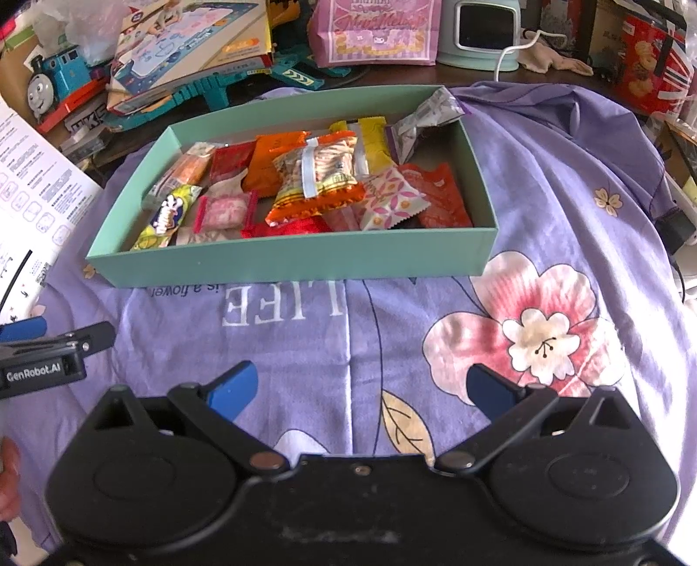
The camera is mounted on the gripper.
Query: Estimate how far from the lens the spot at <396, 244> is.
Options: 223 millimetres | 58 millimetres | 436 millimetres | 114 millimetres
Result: 223 millimetres
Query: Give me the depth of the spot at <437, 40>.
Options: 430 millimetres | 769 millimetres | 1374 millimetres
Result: 430 millimetres
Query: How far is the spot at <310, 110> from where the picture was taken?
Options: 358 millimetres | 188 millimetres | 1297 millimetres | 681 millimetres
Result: 358 millimetres
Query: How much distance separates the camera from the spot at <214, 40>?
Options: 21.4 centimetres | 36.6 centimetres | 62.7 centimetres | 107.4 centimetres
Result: 36.6 centimetres
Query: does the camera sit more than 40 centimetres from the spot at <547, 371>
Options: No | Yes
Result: No
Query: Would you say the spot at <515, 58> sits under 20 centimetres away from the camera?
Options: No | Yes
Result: No
